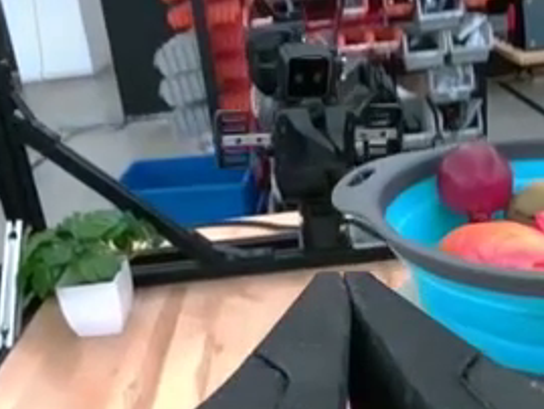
- depth gap the surface at (154, 116) vs the surface at (405, 179): 452 cm
- depth gap the surface at (445, 96) vs the surface at (431, 288): 209 cm
- depth gap the surface at (540, 31) vs the surface at (116, 385): 163 cm
